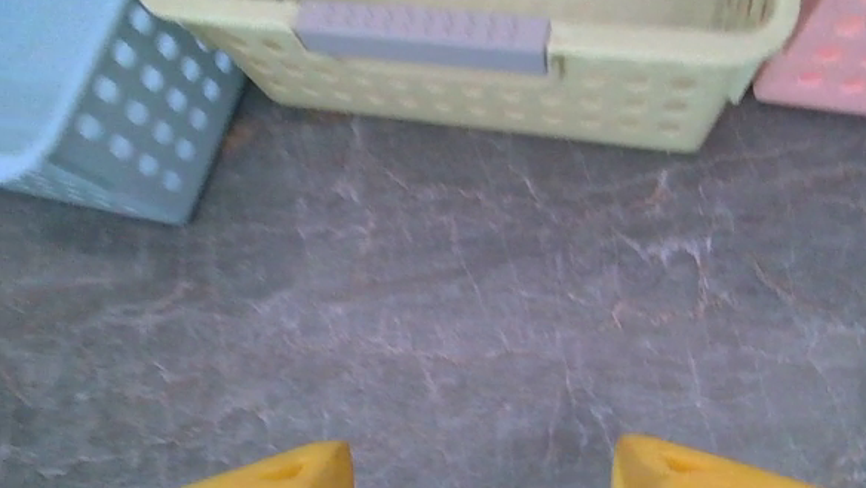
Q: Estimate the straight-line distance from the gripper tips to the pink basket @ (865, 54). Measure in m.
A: approx. 0.184 metres
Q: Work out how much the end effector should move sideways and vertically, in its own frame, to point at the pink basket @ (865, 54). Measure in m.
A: 0.125 metres right; 0.047 metres up
